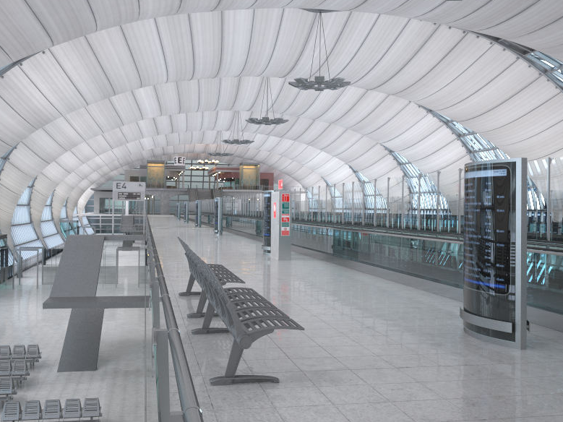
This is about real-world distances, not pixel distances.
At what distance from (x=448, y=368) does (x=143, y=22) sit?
3834 cm

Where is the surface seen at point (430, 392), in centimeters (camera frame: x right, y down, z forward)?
(110, 135, 481)

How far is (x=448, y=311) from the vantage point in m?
8.71

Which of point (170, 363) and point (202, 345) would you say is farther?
point (202, 345)

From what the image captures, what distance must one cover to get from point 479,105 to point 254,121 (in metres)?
19.3

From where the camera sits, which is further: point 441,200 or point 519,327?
point 441,200

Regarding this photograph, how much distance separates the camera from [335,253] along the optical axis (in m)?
16.2

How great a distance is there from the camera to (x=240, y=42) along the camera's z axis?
144ft

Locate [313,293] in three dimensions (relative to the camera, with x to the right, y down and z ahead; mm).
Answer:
(507, 1322, 10294)

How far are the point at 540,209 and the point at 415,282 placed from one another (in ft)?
7.82

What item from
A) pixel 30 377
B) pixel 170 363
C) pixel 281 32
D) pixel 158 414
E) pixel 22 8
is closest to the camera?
pixel 158 414

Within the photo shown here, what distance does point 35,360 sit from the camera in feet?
80.6

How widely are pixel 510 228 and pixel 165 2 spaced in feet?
85.6

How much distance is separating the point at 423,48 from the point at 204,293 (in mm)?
40962

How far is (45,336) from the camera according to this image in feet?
102

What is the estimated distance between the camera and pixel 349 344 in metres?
6.48

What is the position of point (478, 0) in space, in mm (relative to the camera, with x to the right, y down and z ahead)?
(9644, -10343, 31469)

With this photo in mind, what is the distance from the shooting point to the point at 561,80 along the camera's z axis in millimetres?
46313

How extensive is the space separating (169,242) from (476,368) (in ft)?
66.2

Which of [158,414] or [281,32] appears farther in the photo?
[281,32]

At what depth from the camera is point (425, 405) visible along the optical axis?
4491mm

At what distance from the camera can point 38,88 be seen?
4158cm

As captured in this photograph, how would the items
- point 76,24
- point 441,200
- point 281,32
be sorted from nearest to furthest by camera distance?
point 441,200
point 76,24
point 281,32
